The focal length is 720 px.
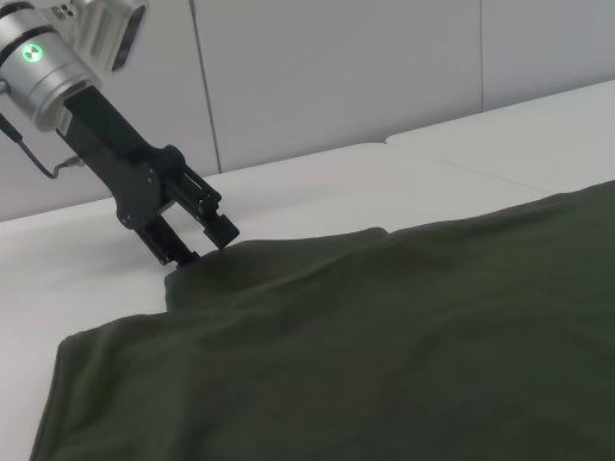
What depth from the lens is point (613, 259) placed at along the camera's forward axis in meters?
0.484

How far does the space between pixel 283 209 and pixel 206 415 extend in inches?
13.95

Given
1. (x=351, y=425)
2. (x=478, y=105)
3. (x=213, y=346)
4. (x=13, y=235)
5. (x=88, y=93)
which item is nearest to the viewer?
(x=351, y=425)

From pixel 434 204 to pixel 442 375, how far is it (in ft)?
0.985

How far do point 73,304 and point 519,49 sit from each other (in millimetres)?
710

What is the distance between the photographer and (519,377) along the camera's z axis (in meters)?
0.368

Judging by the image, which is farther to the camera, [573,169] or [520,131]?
[520,131]

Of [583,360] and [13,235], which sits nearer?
[583,360]

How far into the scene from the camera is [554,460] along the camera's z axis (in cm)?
30.7

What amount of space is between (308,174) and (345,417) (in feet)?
1.553

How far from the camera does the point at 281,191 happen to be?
2.474 ft

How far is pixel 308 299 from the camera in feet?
1.562

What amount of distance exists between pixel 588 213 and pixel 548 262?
0.327 feet

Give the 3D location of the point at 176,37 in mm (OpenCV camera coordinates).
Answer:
(-141, -209, 792)

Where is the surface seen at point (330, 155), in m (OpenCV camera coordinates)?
(0.028, -0.091, 0.868)

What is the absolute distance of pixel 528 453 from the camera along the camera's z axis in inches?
12.32

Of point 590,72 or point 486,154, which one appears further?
point 590,72

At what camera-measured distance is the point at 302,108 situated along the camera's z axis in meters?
0.877

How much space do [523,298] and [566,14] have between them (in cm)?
69.4

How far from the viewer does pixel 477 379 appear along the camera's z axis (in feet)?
1.216

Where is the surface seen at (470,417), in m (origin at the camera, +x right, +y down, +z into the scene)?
(0.077, 0.089, 0.341)

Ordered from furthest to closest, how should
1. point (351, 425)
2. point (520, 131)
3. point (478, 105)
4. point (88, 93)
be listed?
point (478, 105) > point (520, 131) > point (88, 93) > point (351, 425)

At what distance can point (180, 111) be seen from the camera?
2.675 ft
